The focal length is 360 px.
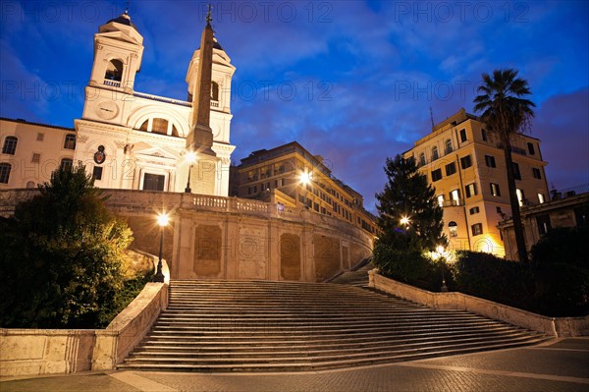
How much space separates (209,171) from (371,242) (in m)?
19.4

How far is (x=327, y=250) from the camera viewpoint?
2595 centimetres

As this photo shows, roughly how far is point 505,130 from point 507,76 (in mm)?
4642

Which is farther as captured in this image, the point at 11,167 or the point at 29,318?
the point at 11,167

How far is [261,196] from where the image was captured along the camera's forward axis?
2245 inches

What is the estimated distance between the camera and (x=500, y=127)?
28.0 meters

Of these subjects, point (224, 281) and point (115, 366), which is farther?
point (224, 281)

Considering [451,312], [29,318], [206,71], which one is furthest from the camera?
[206,71]

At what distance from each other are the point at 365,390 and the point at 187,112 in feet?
127

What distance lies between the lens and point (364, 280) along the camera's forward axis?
74.2ft

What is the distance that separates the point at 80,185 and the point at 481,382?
44.6ft

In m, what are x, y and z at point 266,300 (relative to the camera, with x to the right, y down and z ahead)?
(-1.14, 4.22, 14.80)

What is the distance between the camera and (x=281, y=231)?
23.4 meters

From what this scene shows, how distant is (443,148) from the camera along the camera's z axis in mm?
46625

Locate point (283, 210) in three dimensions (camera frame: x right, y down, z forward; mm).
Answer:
(-740, 965, 23922)

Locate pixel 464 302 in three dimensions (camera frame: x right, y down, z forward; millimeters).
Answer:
(8622, 5367, 18469)

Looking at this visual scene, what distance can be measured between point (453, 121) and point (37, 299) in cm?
4753

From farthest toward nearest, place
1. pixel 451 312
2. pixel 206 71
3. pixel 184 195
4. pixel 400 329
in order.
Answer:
pixel 206 71
pixel 184 195
pixel 451 312
pixel 400 329

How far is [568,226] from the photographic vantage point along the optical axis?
30.2 m

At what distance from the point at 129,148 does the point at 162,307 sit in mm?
27392

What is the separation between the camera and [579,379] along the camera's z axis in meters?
8.02

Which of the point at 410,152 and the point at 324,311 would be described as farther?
the point at 410,152

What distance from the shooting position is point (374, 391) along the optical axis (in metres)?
7.18
